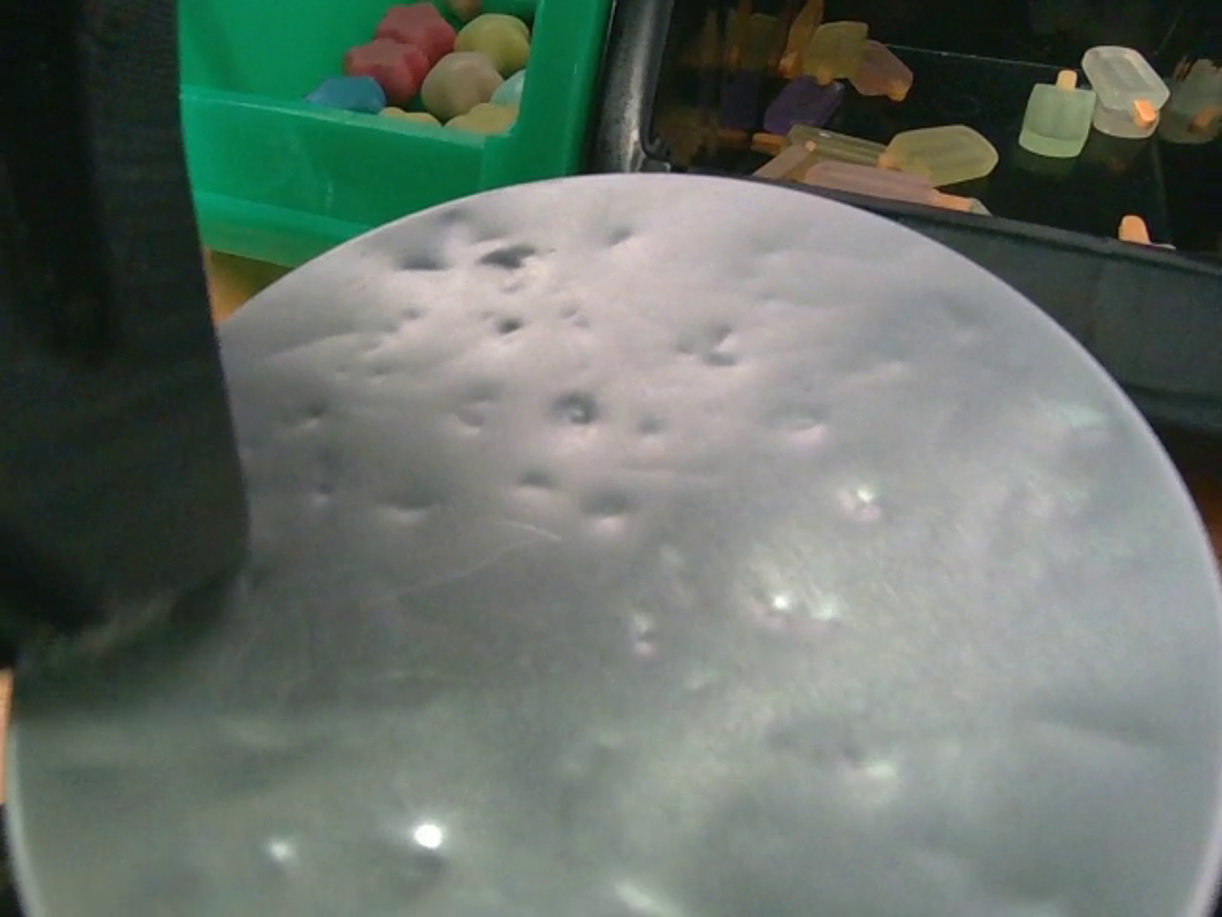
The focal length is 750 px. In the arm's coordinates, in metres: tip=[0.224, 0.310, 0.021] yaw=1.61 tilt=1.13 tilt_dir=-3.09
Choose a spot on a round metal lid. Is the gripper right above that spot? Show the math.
Round metal lid: at (718, 564)
Spot straight below the gripper: (620, 722)
Error right in the image ≈ 0.008 m
Error up in the image ≈ -0.007 m (measured parallel to the ground, though from here the point appears above the landing spot)
Image right, in the arm's axes = (cos(yaw), sin(yaw)) = (cos(1.61), sin(1.61)) = (-0.039, 0.999)
Image up, in the arm's axes = (-sin(yaw), cos(yaw)) = (-0.999, -0.039)
Move = error right × image right + error up × image up = 0.008 × (-0.039, 0.999) + (-0.007) × (-0.999, -0.039) = (0.007, 0.008) m
Target = tip + move = (0.224, 0.310) + (0.007, 0.008) = (0.231, 0.318) m
Length of the move = √(0.007² + 0.008²) = 0.011 m
Lined up (within 0.02 m)? 0.011 < 0.02, so yes
